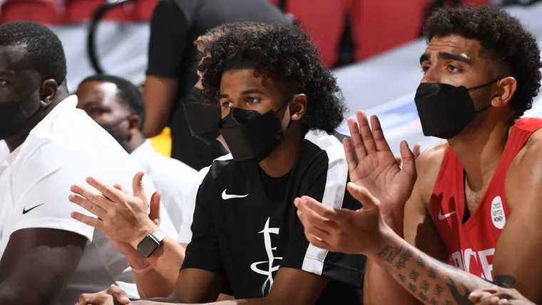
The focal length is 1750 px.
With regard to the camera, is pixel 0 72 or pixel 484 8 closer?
pixel 484 8

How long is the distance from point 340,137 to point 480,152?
0.51 metres

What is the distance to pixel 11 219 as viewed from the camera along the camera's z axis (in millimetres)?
5129

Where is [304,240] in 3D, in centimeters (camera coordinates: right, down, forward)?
(9, 22, 443)

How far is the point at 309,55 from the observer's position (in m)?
4.91

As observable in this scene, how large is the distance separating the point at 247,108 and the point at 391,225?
0.68 meters

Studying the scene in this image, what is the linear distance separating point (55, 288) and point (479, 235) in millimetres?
1235

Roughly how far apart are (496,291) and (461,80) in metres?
0.90

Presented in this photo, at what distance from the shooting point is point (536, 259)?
405 centimetres

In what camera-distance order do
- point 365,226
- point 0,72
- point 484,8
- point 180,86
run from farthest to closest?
point 180,86 → point 0,72 → point 484,8 → point 365,226

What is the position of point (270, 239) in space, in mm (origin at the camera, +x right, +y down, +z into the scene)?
(-1, 232, 4668)

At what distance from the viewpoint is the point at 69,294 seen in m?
5.37

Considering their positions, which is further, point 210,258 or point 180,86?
point 180,86

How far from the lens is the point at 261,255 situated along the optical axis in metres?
4.70

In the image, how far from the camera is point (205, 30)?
6.96m

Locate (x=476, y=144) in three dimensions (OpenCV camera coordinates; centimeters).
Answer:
(54, -2, 455)

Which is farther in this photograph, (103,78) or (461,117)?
(103,78)

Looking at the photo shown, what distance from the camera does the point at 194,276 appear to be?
4844 millimetres

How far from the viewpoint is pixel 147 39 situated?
1343 centimetres

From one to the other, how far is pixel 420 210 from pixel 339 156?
323 millimetres

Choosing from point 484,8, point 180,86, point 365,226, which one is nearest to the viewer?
point 365,226

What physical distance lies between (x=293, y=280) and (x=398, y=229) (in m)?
0.31

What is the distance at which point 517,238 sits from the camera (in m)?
4.06
